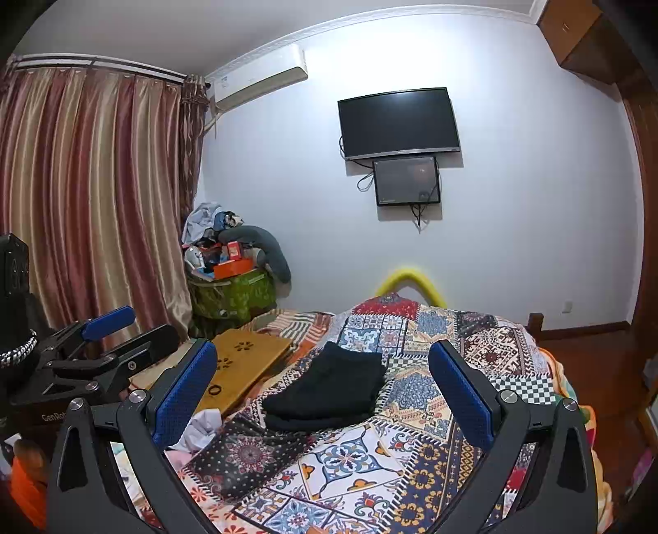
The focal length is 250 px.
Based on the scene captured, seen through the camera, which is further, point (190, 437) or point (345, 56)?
point (345, 56)

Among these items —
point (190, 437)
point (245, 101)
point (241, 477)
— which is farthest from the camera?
point (245, 101)

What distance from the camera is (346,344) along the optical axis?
2.667ft

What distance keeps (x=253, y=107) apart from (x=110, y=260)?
5.188 feet

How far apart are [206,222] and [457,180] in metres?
1.88

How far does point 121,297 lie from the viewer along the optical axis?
123.6cm

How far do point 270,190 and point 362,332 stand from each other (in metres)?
1.39

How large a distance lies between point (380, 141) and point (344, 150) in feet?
0.80

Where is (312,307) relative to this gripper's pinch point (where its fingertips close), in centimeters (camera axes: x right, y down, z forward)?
(-6.5, 22.6, 179.9)

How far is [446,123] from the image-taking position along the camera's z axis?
1.19m

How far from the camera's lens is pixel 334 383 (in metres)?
0.60

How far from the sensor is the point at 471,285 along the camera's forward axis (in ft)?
4.73

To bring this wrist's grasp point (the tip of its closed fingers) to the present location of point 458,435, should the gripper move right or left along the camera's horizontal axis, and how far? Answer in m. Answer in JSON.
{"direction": "right", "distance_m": 0.262}

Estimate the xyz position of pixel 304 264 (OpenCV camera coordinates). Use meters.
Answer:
(-0.119, -0.061, 1.863)

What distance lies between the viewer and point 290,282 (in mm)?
1948

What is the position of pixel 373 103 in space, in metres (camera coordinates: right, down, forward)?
(0.331, -1.070, 1.323)

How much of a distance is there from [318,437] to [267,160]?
1835 millimetres

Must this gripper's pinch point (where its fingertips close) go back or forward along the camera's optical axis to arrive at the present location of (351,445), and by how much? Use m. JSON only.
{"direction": "forward", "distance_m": 0.225}

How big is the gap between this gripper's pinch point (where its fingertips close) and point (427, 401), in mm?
455

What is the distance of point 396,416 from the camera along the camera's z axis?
419 mm

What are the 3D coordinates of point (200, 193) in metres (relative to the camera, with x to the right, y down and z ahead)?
(-1.091, -0.718, 2.037)

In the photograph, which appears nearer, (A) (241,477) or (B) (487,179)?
(A) (241,477)

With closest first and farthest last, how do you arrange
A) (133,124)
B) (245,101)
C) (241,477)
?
1. (241,477)
2. (133,124)
3. (245,101)

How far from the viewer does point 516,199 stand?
1189mm

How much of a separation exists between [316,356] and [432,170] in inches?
48.20

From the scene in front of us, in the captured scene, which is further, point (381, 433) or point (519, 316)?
point (519, 316)

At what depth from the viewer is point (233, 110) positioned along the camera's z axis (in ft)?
5.85
